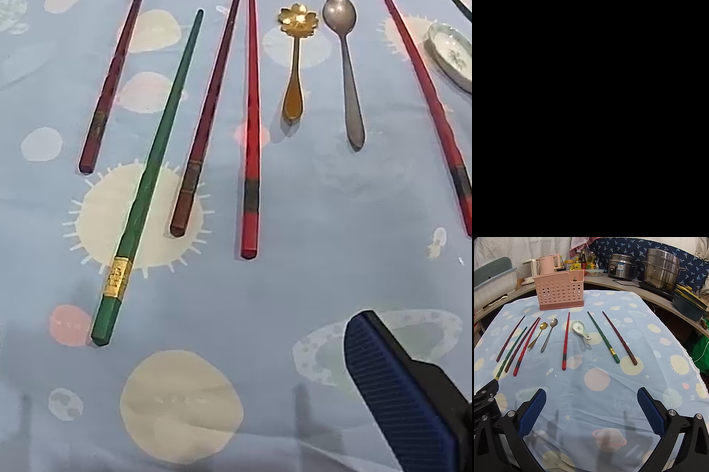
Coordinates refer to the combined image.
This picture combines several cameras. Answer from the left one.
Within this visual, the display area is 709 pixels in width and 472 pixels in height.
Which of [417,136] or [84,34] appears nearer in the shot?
[417,136]

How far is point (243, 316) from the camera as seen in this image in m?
0.196

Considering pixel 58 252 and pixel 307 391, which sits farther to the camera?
pixel 58 252

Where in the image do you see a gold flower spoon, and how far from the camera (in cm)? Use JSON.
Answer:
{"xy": [295, 61], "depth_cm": 27.9}

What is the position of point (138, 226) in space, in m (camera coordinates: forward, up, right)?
(0.216, 0.004, -0.047)

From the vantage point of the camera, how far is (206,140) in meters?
0.243

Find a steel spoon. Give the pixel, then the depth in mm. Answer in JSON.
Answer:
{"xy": [347, 68], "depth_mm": 277}

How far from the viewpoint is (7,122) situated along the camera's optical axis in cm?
24.8

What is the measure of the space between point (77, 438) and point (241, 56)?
9.41 inches

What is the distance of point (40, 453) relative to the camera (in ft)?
0.520

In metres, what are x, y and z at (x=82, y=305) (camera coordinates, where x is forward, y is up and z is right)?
(0.194, -0.032, -0.067)

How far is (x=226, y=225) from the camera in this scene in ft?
0.720

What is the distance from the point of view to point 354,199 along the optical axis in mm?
227

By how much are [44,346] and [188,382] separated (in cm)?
6.3

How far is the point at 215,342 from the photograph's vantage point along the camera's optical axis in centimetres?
18.9

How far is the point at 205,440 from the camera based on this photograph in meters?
0.168

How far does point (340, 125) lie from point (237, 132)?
0.196 ft

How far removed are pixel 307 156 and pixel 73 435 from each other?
0.579 feet

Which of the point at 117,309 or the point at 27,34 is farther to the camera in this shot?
the point at 27,34
